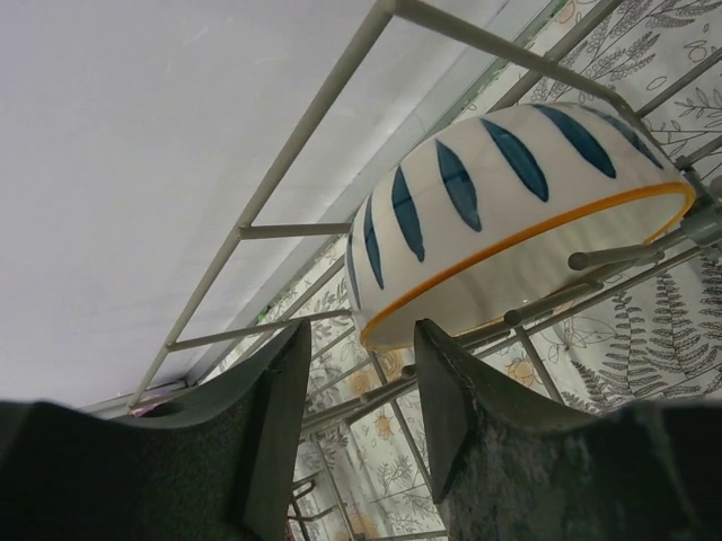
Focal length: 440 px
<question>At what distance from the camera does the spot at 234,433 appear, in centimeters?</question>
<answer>Around 6.2 centimeters.</answer>
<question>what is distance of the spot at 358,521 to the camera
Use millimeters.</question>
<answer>Close to 386 millimeters.</answer>
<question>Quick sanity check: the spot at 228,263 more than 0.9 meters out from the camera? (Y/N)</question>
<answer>N</answer>
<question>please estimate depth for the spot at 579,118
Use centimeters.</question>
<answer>About 11.3 centimeters from the camera.</answer>
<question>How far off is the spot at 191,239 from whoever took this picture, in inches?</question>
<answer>The spot at 191,239 sits about 13.7 inches away.</answer>
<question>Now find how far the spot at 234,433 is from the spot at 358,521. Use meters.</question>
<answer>~0.379 meters</answer>
